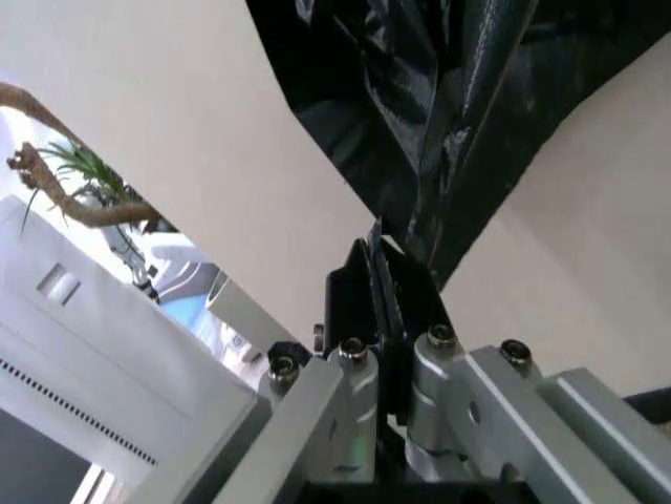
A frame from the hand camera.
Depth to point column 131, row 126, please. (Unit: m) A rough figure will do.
approx. 0.46 m
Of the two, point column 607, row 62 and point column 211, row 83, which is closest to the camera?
point column 607, row 62
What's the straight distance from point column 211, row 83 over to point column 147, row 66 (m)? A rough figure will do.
approx. 0.08 m
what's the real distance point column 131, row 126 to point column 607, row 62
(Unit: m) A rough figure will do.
approx. 0.52 m
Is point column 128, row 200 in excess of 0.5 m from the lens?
yes
